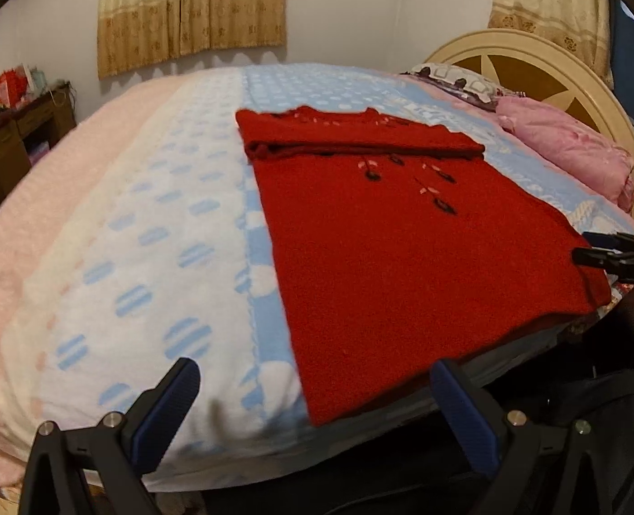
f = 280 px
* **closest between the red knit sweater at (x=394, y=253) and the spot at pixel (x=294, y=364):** The spot at pixel (x=294, y=364).
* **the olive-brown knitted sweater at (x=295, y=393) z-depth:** Not visible.
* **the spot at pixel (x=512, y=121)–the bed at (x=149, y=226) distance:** 1.059 meters.
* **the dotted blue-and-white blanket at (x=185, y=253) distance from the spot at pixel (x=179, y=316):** 0.062 meters.
